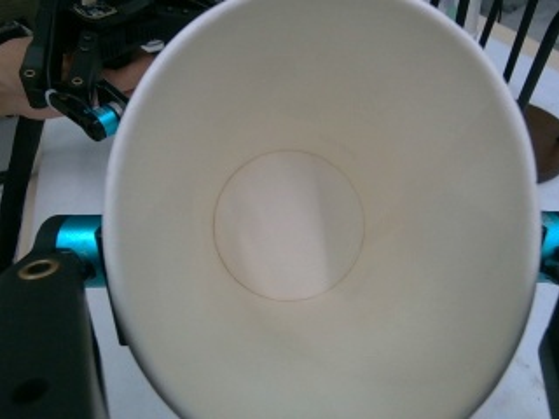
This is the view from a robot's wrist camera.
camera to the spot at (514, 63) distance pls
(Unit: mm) Around 303 millimeters.
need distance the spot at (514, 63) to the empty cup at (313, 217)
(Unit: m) Around 0.287 meters.
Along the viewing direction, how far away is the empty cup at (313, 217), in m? Around 0.110 meters.
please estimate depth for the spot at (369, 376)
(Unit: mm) Around 80 millimeters.
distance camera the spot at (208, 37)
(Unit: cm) Around 6.9 centimeters.
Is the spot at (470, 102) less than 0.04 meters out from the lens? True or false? False.
